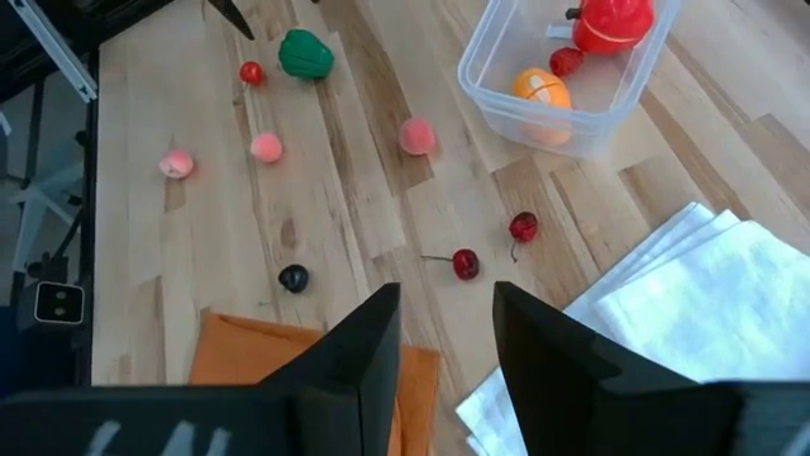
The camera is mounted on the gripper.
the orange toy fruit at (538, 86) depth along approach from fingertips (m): 0.248
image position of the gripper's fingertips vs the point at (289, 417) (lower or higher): higher
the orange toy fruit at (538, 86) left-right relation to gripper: right
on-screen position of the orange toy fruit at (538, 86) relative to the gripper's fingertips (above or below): above
